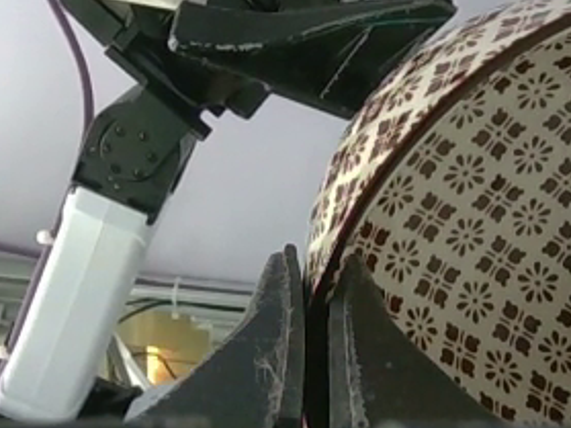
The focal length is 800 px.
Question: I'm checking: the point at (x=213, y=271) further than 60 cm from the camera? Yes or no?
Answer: Yes

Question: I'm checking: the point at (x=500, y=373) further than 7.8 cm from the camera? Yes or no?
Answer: Yes

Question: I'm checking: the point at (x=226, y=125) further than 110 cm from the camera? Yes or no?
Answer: No

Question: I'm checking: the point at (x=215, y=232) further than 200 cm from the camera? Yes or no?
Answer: No

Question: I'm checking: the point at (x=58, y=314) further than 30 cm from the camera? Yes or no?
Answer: Yes

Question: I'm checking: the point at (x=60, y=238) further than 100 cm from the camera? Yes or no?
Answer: No

